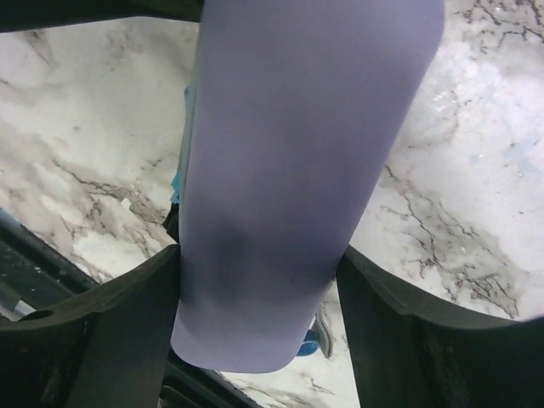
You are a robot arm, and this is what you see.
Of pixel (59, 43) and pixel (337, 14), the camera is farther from pixel (59, 43).
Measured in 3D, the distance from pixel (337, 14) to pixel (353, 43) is 0.8 cm.
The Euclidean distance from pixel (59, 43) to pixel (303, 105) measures 12.7 cm.
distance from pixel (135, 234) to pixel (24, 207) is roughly 7.2 cm
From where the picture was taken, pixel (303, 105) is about 9.2 cm away.
